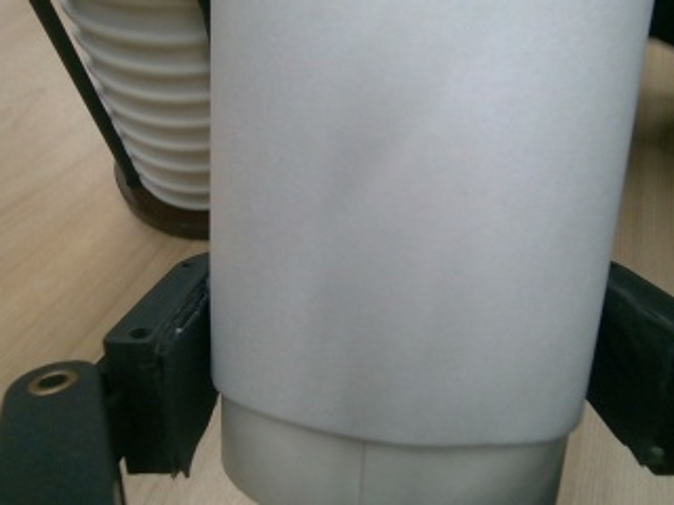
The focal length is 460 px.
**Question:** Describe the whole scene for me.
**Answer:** A smooth, pale grey cylindrical object fills the middle of the view, with black gripper fingers on either side of it. Behind it on the left is a white ribbed object with a dark base. Everything is set against a light wood-grain surface.

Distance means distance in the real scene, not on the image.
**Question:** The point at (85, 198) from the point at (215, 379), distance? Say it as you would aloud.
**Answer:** eight inches

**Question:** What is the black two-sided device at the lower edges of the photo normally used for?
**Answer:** Gripping and holding objects

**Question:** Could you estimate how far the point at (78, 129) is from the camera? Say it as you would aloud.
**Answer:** eleven inches

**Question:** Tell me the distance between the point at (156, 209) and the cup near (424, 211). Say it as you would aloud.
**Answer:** eight inches

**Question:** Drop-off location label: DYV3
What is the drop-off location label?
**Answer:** DYV3

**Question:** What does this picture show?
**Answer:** It shows a close-up of a pale, smooth cylinder between two black gripper fingers above a light wooden surface.

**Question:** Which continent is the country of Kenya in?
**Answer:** Kenya is in Africa.

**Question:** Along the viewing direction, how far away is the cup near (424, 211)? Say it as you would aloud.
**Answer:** two inches

